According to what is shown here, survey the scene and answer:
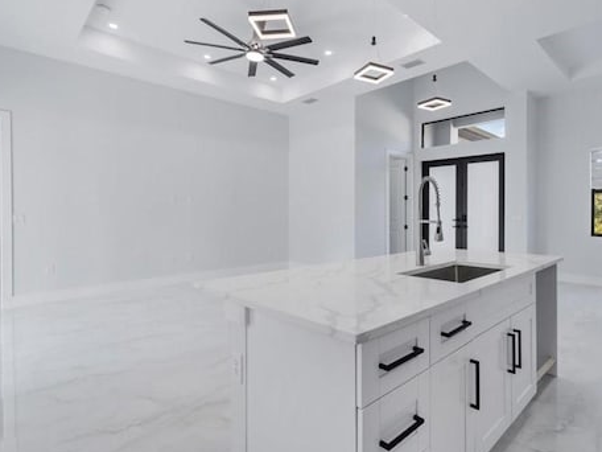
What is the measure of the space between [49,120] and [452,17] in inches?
204

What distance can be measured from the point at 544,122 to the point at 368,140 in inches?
120

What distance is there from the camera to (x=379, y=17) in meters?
4.37

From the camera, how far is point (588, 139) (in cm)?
555

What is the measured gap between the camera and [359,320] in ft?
3.77

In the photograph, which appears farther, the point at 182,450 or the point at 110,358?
the point at 110,358

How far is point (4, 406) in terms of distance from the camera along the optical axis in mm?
2610

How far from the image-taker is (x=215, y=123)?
683cm

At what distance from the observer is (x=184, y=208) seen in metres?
6.53

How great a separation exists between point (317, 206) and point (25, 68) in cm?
470

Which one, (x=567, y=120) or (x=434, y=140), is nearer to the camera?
(x=567, y=120)

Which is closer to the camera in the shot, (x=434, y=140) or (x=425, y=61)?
(x=425, y=61)

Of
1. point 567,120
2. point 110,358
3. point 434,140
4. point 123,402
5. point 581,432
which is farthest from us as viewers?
point 434,140

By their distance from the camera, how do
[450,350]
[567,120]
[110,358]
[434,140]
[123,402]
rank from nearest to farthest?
1. [450,350]
2. [123,402]
3. [110,358]
4. [567,120]
5. [434,140]

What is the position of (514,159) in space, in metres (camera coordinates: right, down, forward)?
(3.60, -1.12, 5.95)

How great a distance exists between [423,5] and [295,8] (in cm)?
155

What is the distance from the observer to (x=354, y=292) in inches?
60.8

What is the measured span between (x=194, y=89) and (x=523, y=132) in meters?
5.47

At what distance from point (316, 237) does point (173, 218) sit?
258 cm

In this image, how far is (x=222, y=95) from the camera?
668 centimetres

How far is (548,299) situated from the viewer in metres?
2.70

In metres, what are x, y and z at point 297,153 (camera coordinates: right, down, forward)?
(-0.03, -1.48, 7.73)

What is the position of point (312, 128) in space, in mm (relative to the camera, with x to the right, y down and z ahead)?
(251, -1923, 7405)
